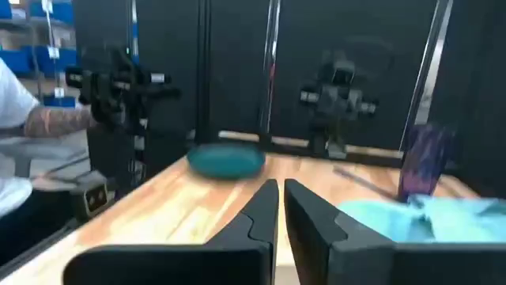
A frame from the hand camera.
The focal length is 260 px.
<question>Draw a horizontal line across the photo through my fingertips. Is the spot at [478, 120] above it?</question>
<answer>Yes.</answer>
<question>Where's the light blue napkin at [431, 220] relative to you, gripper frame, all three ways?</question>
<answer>Right: 267 mm / down: 196 mm / forward: 235 mm.</answer>
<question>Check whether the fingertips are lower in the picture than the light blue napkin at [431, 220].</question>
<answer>No.</answer>
